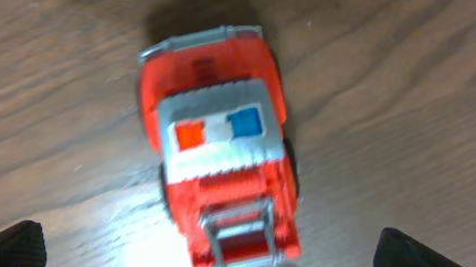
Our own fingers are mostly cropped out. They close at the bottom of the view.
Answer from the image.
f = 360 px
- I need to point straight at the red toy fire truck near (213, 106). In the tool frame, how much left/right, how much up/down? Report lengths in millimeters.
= right: 3; up: 27
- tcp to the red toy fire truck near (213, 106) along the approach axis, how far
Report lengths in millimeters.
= 37
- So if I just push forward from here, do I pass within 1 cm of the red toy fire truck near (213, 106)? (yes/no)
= No
